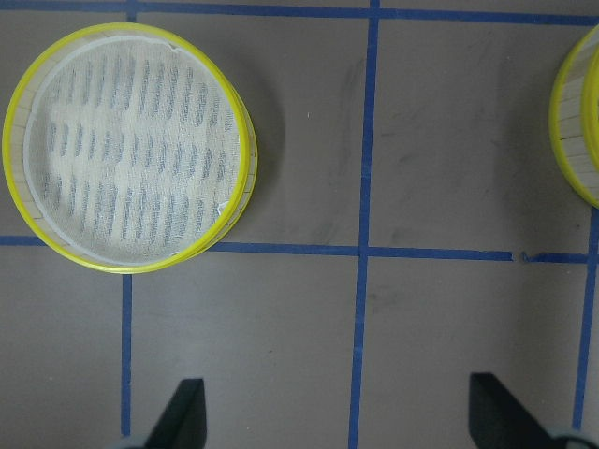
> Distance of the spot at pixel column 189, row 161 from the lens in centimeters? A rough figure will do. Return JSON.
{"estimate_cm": 41}
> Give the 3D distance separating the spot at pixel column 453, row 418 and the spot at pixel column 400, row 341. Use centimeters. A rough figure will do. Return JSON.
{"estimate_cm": 10}
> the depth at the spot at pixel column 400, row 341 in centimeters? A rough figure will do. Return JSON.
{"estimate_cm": 45}
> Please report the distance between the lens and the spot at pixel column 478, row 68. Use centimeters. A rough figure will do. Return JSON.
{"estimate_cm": 43}
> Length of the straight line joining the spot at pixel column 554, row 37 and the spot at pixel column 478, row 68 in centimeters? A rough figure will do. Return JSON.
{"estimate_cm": 8}
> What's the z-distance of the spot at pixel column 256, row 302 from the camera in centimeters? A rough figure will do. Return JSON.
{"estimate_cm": 45}
